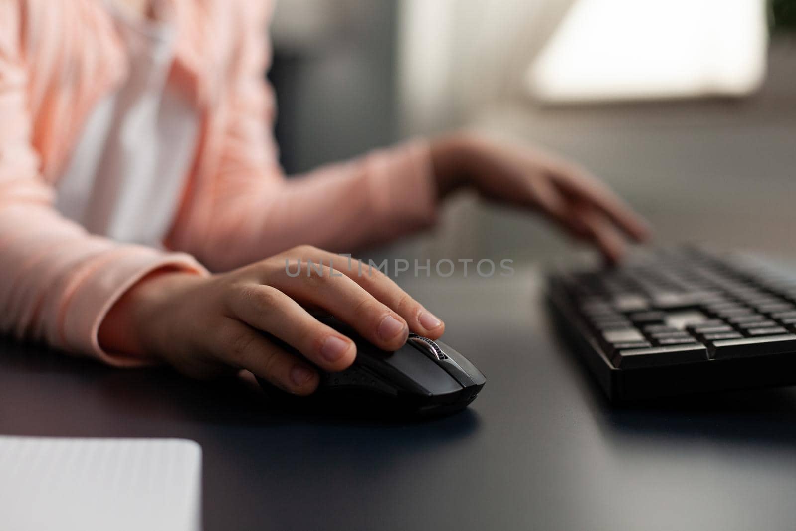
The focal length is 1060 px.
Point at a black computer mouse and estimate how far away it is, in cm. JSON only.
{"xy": [392, 379], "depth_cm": 42.2}
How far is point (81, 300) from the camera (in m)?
0.50
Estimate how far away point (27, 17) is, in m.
0.62
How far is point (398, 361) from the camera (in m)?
0.43
